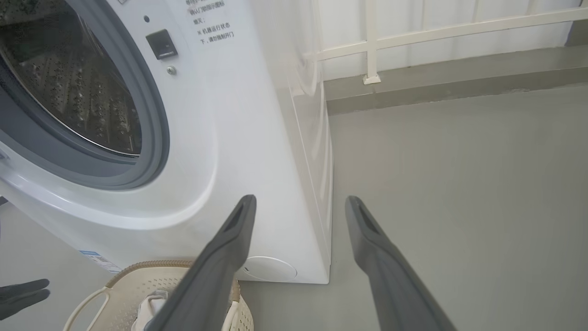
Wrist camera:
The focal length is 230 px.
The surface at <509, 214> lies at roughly 47.8cm from the camera.
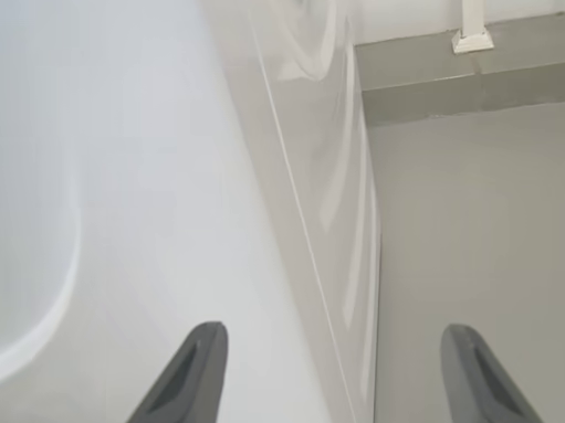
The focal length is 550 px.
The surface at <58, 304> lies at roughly 29.8cm from the camera.
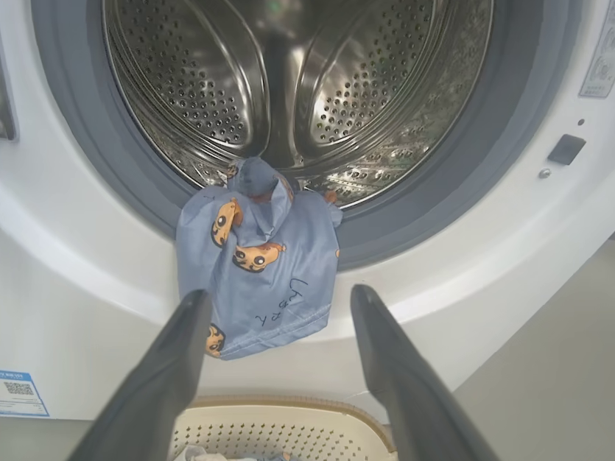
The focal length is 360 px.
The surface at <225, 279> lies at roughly 28.5cm from the camera.
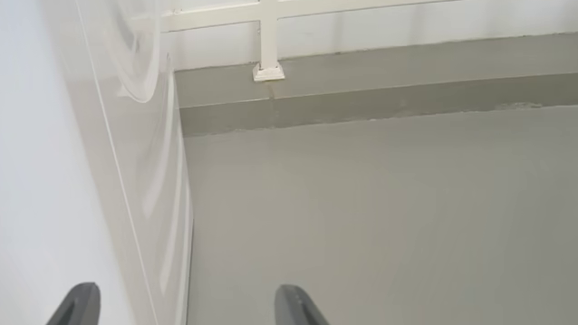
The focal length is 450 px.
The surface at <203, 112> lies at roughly 106.9cm from the camera.
